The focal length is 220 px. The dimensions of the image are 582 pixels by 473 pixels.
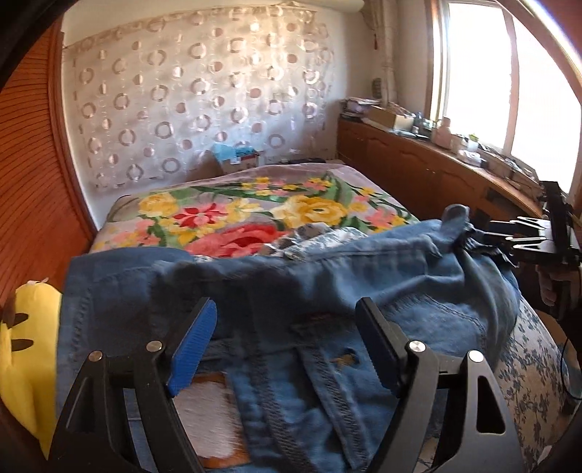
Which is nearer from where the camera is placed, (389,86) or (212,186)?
(212,186)

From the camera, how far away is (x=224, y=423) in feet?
0.352

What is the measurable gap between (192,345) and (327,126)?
6.932 feet

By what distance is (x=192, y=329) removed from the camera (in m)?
0.079

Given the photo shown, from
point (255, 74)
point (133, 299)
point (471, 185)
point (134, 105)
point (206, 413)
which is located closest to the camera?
point (206, 413)

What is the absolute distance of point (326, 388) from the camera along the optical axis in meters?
0.128

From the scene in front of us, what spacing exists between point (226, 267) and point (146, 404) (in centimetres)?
9.9

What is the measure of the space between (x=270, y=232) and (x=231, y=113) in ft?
4.104

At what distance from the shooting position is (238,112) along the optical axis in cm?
150.1

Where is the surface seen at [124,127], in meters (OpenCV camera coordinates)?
(-1.207, -0.883, 1.186)

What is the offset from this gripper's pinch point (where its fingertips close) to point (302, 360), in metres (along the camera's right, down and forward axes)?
(0.012, 0.047, 0.014)

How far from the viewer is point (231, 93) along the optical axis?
138.7 cm

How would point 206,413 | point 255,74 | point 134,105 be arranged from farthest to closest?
1. point 255,74
2. point 134,105
3. point 206,413

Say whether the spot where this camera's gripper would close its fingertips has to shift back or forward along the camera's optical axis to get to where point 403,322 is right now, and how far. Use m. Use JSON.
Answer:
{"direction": "forward", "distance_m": 0.031}

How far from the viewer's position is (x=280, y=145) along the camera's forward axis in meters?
1.783

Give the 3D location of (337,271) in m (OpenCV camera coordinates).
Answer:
(0.038, 0.019, 0.159)

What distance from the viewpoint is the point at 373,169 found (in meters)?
1.630

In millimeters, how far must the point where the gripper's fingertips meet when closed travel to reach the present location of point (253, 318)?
30

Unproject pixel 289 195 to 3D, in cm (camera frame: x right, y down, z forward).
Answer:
(1.9, -23.1, 101.4)

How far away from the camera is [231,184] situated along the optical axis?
1.085m

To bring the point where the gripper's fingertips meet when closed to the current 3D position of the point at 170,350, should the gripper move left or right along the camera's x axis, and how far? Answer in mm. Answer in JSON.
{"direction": "left", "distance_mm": 41}

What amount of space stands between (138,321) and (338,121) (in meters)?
2.151

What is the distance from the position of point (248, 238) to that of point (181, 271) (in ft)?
2.092

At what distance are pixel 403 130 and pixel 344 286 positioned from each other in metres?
1.722

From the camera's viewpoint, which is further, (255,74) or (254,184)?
(255,74)

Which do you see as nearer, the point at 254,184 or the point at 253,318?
the point at 253,318

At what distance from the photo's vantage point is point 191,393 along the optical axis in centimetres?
11.7
